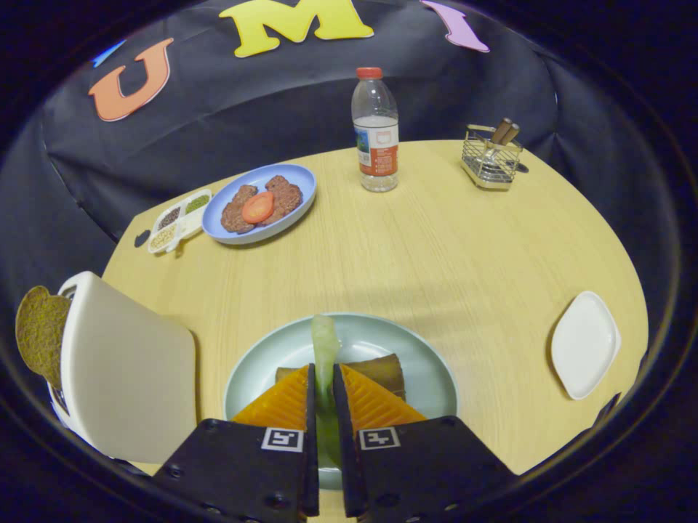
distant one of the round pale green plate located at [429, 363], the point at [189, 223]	The point at [189, 223]
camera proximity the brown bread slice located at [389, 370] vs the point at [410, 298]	The brown bread slice located at [389, 370]
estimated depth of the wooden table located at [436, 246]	27.8 cm
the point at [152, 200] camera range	53.0 cm
